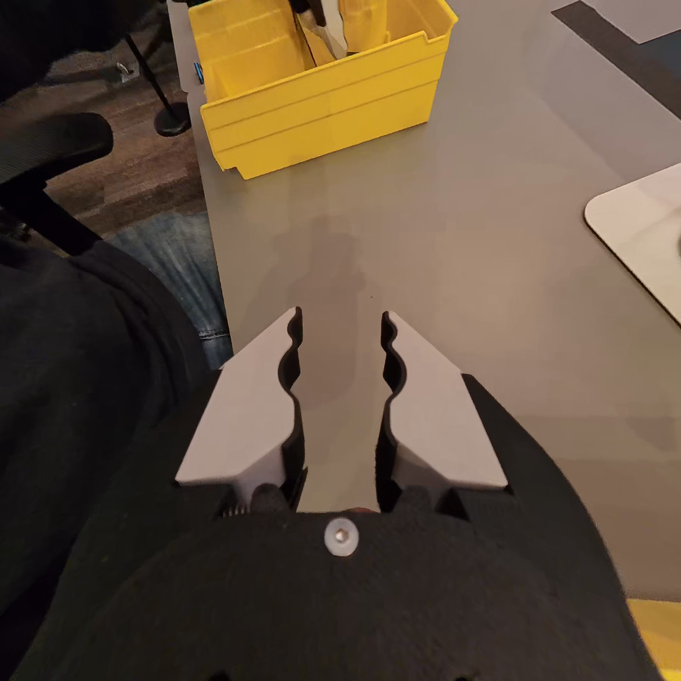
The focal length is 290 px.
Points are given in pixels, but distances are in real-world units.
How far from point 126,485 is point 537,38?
0.678m

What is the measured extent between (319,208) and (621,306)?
338 millimetres

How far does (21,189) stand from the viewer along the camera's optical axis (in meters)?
0.367

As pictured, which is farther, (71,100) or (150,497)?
(71,100)

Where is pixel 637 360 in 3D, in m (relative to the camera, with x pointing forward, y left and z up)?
(0.255, -0.265, -0.018)

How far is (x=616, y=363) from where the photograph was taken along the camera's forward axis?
257mm

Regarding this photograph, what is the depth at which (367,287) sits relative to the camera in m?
0.318

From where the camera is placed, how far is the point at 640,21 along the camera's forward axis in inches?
15.70

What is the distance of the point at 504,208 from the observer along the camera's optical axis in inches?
12.92

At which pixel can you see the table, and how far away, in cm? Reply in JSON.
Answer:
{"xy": [479, 258], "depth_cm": 31.1}

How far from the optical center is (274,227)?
0.366m

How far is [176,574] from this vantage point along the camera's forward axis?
0.147 ft

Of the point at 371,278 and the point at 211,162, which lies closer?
the point at 371,278

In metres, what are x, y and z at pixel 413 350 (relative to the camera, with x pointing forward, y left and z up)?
(0.103, -0.026, -0.004)

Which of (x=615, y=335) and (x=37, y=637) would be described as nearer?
(x=37, y=637)

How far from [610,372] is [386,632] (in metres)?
0.318

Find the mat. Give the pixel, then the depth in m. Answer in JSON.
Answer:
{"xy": [641, 236], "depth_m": 0.290}

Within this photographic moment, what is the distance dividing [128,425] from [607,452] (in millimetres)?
403

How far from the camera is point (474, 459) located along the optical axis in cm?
6.7
